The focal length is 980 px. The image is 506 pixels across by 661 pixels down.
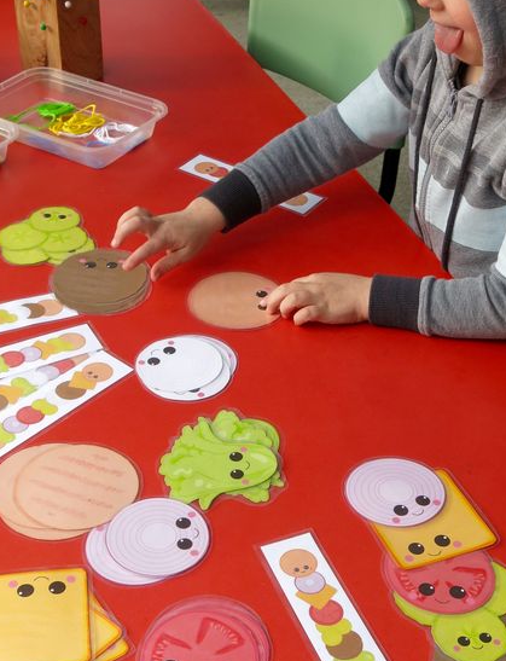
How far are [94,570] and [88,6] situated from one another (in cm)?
96

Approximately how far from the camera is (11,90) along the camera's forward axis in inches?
56.9

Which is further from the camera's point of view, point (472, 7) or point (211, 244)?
point (211, 244)

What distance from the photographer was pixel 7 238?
1.15m

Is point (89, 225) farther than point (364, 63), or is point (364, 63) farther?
point (364, 63)

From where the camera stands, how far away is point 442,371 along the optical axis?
3.24 feet

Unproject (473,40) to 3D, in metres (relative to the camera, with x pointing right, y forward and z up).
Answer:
(0.23, 1.04, 0.31)

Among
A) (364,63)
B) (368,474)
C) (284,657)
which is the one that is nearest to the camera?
(284,657)

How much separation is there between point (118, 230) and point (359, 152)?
0.35 m

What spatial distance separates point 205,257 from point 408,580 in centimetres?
50

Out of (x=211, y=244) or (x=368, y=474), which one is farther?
(x=211, y=244)

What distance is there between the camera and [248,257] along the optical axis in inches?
45.3

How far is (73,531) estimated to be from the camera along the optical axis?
80cm

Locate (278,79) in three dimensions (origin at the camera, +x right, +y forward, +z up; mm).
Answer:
(81, 3146, 803)

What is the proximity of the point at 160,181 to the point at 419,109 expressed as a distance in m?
0.34

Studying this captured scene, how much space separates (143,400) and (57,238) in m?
0.31

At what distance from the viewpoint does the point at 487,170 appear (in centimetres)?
112

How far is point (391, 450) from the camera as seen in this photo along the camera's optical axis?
89cm

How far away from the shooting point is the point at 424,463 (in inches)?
34.6

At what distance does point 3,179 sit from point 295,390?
55 centimetres

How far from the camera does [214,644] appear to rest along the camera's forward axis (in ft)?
2.36

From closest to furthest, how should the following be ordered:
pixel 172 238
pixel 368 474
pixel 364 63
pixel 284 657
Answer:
pixel 284 657 < pixel 368 474 < pixel 172 238 < pixel 364 63

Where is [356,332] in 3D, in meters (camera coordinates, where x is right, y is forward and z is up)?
(0.11, 1.03, 0.00)
